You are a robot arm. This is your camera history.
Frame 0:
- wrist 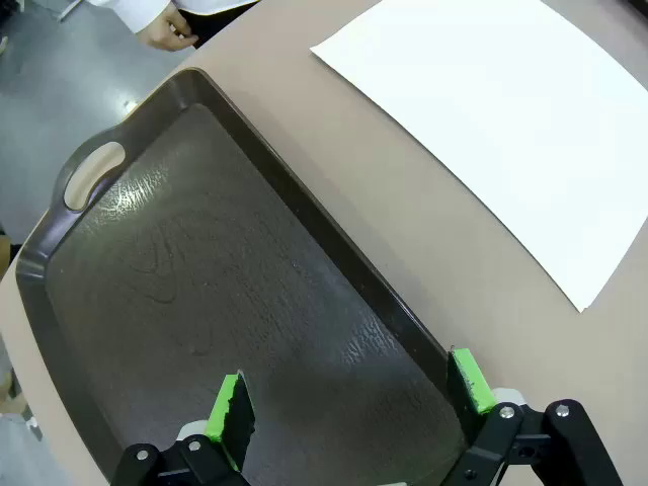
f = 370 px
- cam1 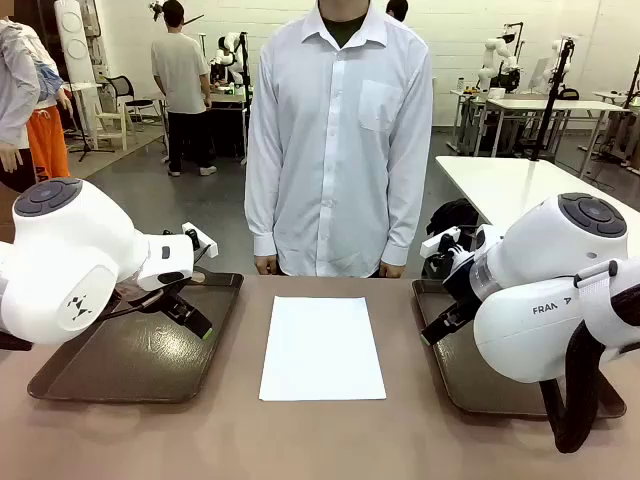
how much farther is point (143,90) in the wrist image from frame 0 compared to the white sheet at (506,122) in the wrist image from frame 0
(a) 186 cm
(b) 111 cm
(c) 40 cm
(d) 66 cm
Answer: b
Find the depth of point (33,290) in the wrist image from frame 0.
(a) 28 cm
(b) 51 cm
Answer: a
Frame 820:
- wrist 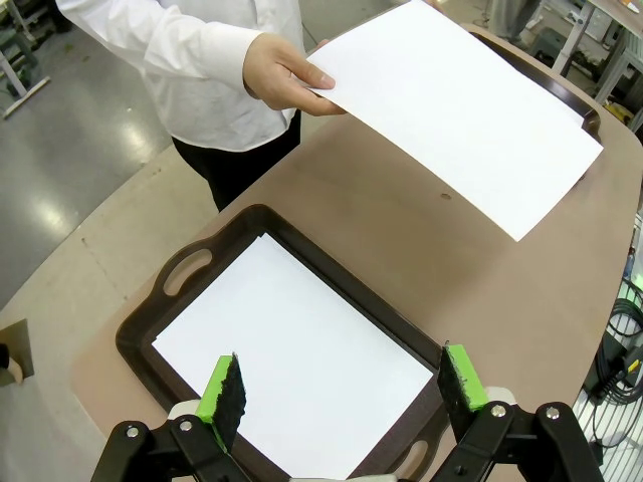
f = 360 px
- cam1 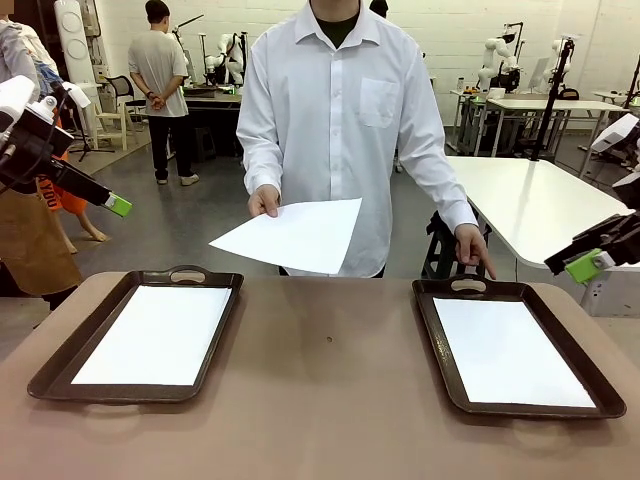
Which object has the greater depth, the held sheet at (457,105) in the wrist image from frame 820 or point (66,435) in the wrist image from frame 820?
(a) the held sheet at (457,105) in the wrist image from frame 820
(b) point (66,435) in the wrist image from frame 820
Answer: b
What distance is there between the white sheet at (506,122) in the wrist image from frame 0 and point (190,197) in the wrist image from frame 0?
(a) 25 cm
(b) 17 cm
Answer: a
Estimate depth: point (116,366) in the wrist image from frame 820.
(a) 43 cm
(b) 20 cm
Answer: a
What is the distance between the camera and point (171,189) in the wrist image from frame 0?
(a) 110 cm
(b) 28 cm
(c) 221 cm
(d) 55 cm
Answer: b
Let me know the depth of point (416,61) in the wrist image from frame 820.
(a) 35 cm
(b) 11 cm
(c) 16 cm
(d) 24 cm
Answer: a
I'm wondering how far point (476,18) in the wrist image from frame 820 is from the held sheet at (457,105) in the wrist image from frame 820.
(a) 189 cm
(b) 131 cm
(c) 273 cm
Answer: c
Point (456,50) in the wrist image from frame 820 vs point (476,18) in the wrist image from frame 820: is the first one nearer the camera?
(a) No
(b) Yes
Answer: b
